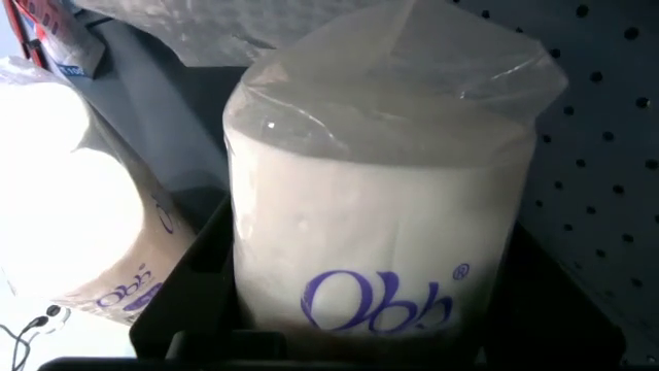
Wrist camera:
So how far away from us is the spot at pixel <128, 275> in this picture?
7 inches
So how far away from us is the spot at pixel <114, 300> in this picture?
7 inches
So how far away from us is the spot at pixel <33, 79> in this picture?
9 inches
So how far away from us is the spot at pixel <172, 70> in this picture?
20 inches
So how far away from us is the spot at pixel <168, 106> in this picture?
18 inches
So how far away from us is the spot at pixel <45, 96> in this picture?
9 inches
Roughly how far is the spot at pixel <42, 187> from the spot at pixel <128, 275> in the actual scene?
3 inches
